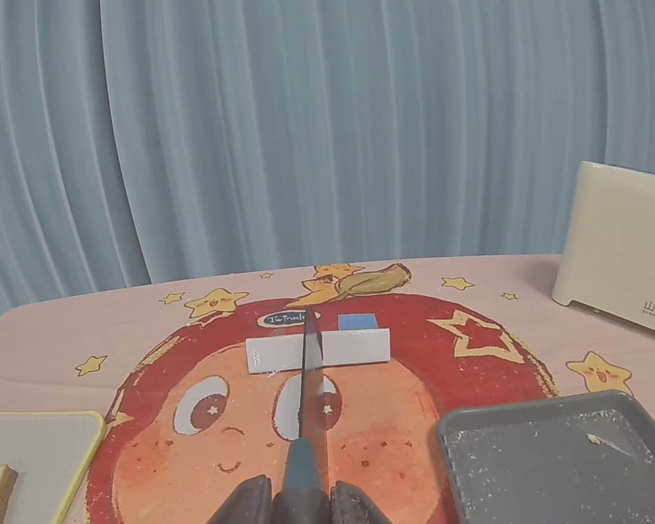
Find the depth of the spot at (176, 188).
90.0 centimeters.
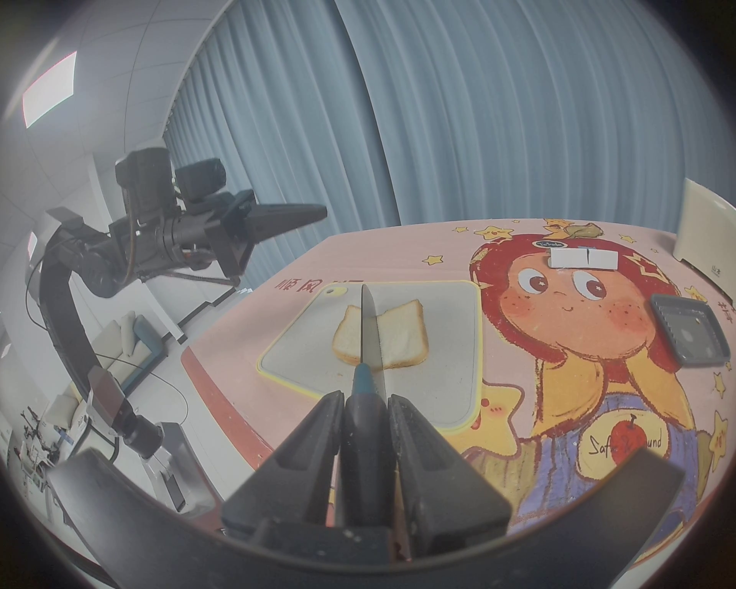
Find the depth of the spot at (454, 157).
77.3 centimeters.
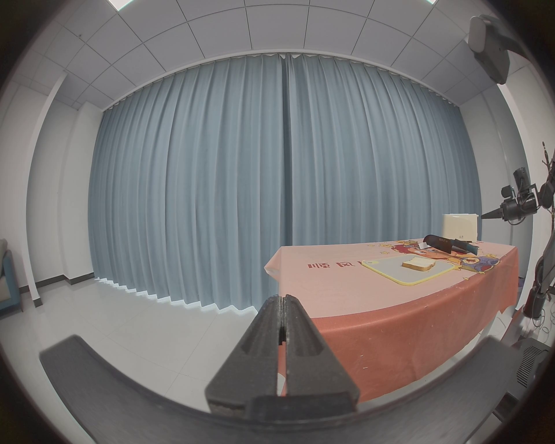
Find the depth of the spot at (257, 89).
119.6 centimeters.
